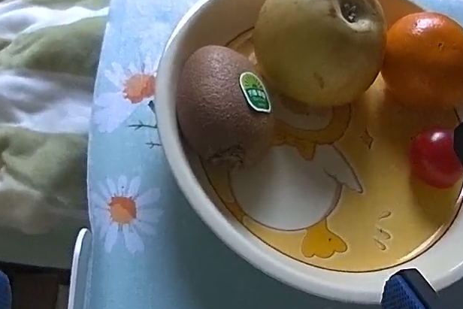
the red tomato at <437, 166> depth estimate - 21.5 cm
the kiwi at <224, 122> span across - 4.2 cm
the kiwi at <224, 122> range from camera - 20.0 cm
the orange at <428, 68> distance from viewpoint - 22.0 cm
